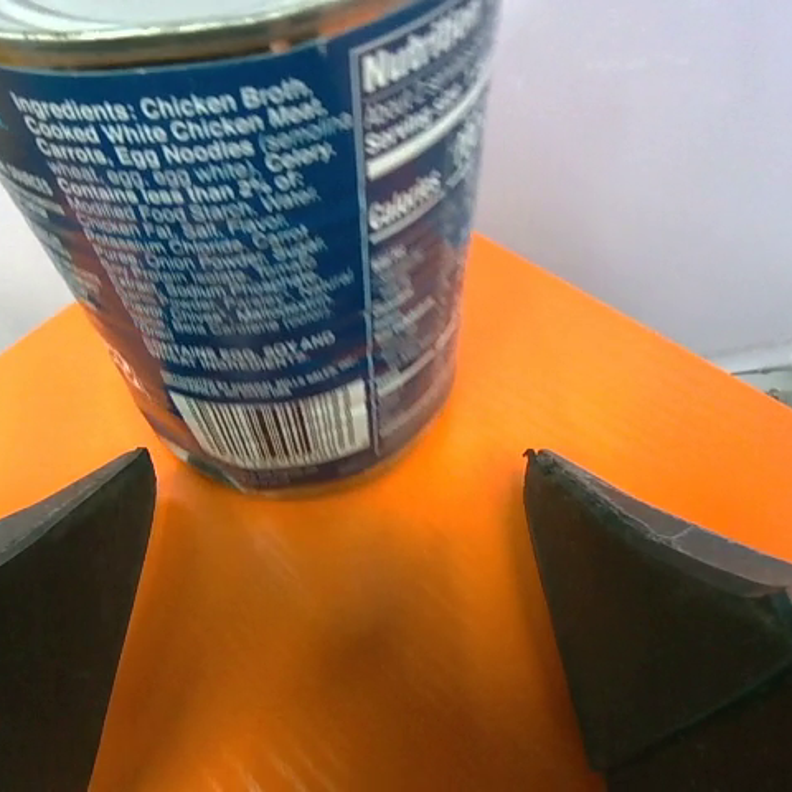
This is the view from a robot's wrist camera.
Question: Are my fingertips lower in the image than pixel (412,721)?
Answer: no

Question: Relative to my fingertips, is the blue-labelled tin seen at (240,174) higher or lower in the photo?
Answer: higher

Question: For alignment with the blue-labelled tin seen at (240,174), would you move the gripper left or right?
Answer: left

